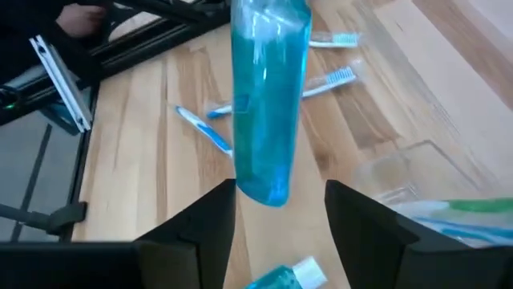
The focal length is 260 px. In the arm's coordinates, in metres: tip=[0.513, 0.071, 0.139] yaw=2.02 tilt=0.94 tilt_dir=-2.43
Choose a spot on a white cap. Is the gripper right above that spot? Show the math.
White cap: pixel (310, 277)
Going straight down, the gripper lands at: (281, 190)
Offset right in the image ~ -0.012 m (measured in the arm's xy plane; from this camera angle, the point appears right of the landing spot)
Offset up in the image ~ -0.024 m
Image right, in the arm's axes = (cos(yaw), sin(yaw)) = (cos(2.02), sin(2.02)) = (-0.434, 0.901)
Image up, in the arm's axes = (-sin(yaw), cos(yaw)) = (-0.901, -0.434)
Move = offset right * image right + offset up * image up = -0.012 * (-0.434, 0.901) + (-0.024) * (-0.901, -0.434) = (0.027, 0.000) m
New position = tip + move = (0.513, 0.071) + (0.027, 0.000) = (0.540, 0.071) m
Distance to move = sqrt(0.027**2 + 0.000**2) = 0.027 m
Lined up (within 0.02 m)? 0.027 >= 0.02, so no
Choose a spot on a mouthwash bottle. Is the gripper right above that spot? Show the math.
Mouthwash bottle: pixel (271, 22)
Going straight down, the gripper lands at: (281, 190)
Offset right in the image ~ 0.013 m (measured in the arm's xy plane; from this camera angle, the point appears left of the landing spot)
Offset up in the image ~ 0.030 m
Image right, in the arm's axes = (cos(yaw), sin(yaw)) = (cos(2.02), sin(2.02)) = (-0.434, 0.901)
Image up, in the arm's axes = (-sin(yaw), cos(yaw)) = (-0.901, -0.434)
Move = offset right * image right + offset up * image up = 0.013 * (-0.434, 0.901) + 0.030 * (-0.901, -0.434) = (-0.033, -0.001) m
New position = tip + move = (0.513, 0.071) + (-0.033, -0.001) = (0.480, 0.070) m
Distance to move = sqrt((-0.033)**2 + (-0.001)**2) = 0.033 m
Lined up (within 0.02 m)? 0.033 >= 0.02, so no
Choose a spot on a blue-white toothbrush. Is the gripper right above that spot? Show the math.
Blue-white toothbrush: pixel (202, 127)
Going straight down, the gripper lands at: (281, 190)
Offset right in the image ~ -0.130 m
Offset up in the image ~ 0.146 m
Image right, in the arm's axes = (cos(yaw), sin(yaw)) = (cos(2.02), sin(2.02)) = (-0.434, 0.901)
Image up, in the arm's axes = (-sin(yaw), cos(yaw)) = (-0.901, -0.434)
Move = offset right * image right + offset up * image up = -0.130 * (-0.434, 0.901) + 0.146 * (-0.901, -0.434) = (-0.075, -0.180) m
New position = tip + move = (0.513, 0.071) + (-0.075, -0.180) = (0.438, -0.109) m
Distance to move = sqrt((-0.075)**2 + (-0.180)**2) = 0.195 m
Lined up (within 0.02 m)? 0.195 >= 0.02, so no
